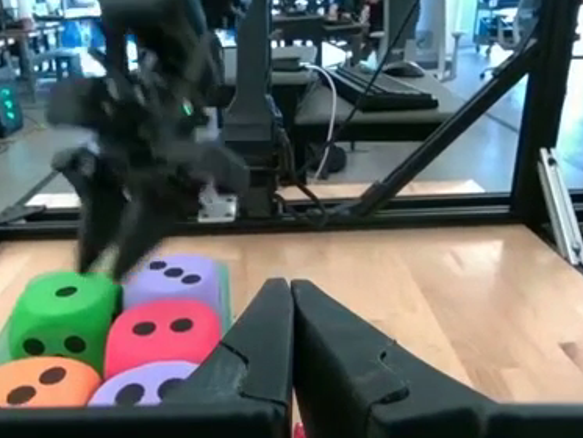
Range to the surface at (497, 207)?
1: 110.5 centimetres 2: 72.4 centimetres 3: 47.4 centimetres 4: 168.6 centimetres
2
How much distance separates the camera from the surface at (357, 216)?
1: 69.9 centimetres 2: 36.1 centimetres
1
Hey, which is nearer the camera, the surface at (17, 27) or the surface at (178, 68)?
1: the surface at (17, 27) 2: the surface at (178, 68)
2
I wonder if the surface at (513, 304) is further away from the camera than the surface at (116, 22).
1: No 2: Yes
2
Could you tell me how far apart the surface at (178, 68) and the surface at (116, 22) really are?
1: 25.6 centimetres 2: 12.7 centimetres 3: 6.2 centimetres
3
